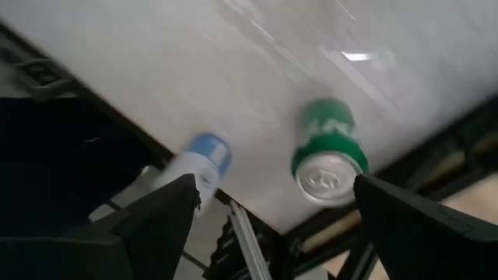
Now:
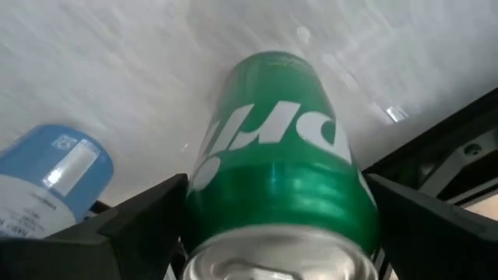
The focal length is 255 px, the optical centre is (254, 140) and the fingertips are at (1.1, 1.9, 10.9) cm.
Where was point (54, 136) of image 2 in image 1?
[208, 138]
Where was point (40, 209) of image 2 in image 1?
[210, 168]
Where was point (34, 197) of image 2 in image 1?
[207, 164]
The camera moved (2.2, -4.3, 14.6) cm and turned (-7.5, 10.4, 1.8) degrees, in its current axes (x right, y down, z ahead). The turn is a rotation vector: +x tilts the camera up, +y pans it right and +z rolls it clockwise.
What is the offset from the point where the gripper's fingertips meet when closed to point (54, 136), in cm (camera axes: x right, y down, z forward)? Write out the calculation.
Same point in image 1: (208, 138)
Lens distortion: small
With the camera's turn undone = (208, 138) rotated by (7.5, -10.4, -1.8) degrees = (157, 106)
Disparity in x = 157 - 54 = 103 px
Pixels from centre = 157 - 254 = -97 px
Depth = (focal length × move right - pixels from centre × move ahead) / disparity = (255 × 2.2 - (-97) × 14.6) / 103 = (561 - (-1416.2)) / 103 = 1977.2 / 103 = 19.2 cm
Right of the camera ≈ -15.3 cm
Down from the camera ≈ -0.3 cm
From the fingertips = (right, down, depth) - fingertips = (-15.3, -0.3, 19.2) - (1.1, 1.9, 10.9) = (-16.4, -2.2, 8.3) cm
Would the fingertips close on that exact spot? no
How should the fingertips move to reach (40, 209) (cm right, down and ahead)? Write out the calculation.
Same point in image 1: (210, 168)
Lens distortion: small
With the camera's turn undone = (210, 168) rotated by (7.5, -10.4, -1.8) degrees = (161, 137)
Disparity in x = 161 - 40 = 121 px
Pixels from centre = 161 - 254 = -93 px
Depth = (focal length × move right - pixels from centre × move ahead) / disparity = (255 × 2.2 - (-93) × 14.6) / 121 = (561 - (-1357.8)) / 121 = 1918.8 / 121 = 15.9 cm
Right of the camera ≈ -13.5 cm
Down from the camera ≈ 4.3 cm
From the fingertips = (right, down, depth) - fingertips = (-13.5, 4.3, 15.9) - (1.1, 1.9, 10.9) = (-14.6, 2.4, 5.0) cm
Would the fingertips close on that exact spot? no
